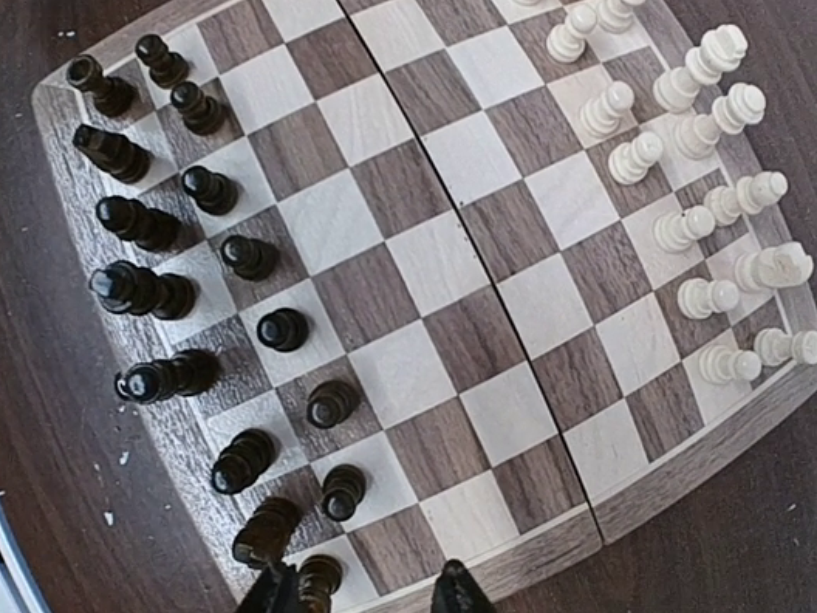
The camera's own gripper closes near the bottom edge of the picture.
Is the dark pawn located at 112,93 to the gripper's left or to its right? left
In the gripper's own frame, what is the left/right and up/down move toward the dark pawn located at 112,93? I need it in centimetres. left by 10.1 cm, up by 9.0 cm
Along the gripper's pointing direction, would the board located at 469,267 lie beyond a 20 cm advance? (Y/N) N
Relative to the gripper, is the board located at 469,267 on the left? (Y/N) N
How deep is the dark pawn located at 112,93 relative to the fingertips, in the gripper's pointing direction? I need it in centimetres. 14.2 cm
